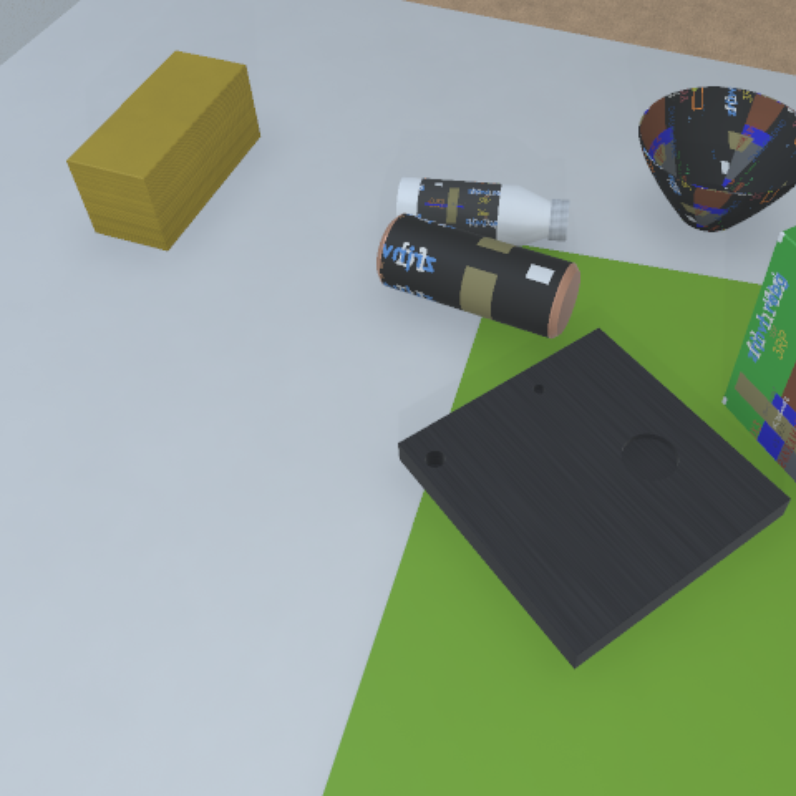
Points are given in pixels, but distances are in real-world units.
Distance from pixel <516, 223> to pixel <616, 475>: 21.3 centimeters
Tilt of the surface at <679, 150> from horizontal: 58 degrees
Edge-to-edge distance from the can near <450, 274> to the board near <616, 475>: 1.3 centimeters
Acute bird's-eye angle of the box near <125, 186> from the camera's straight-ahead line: 26 degrees
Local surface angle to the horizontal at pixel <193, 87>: 0 degrees
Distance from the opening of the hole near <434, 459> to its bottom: 1.4 centimeters
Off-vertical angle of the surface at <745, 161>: 33 degrees
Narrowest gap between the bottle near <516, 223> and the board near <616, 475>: 8.8 centimeters
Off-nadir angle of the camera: 39 degrees
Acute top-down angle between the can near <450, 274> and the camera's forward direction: 59 degrees
